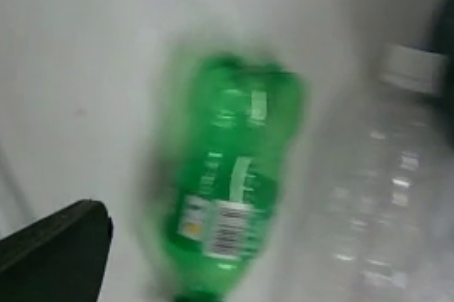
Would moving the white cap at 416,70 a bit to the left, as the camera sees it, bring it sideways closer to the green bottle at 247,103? Yes.
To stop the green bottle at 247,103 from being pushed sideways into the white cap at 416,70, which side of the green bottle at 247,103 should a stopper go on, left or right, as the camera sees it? Right.
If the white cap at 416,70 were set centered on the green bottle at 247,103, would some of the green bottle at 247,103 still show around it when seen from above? Yes.
